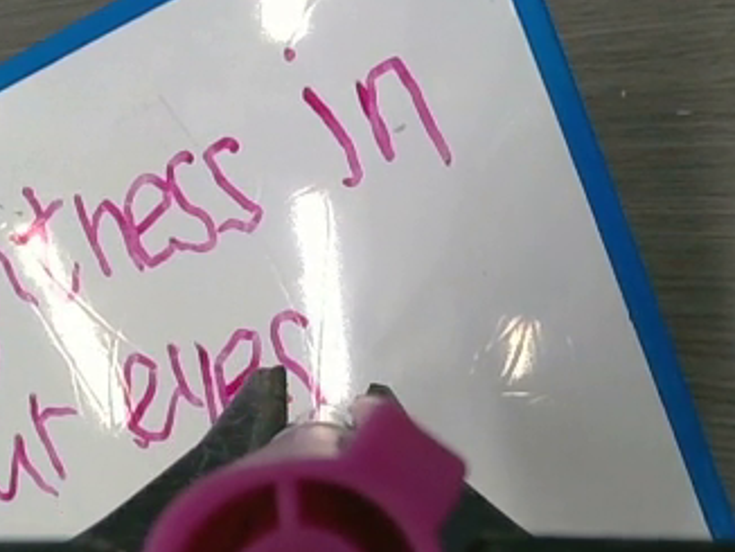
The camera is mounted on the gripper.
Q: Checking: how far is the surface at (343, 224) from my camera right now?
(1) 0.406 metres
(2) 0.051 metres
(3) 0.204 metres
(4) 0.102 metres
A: (3) 0.204 metres
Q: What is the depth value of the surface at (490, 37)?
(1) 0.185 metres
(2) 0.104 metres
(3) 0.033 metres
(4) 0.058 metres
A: (1) 0.185 metres
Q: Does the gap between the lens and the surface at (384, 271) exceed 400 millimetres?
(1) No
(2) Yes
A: (1) No
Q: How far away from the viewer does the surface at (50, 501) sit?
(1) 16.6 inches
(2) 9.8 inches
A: (2) 9.8 inches
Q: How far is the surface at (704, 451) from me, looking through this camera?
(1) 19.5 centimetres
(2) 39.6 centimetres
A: (1) 19.5 centimetres
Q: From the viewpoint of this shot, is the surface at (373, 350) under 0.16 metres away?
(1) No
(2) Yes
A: (1) No
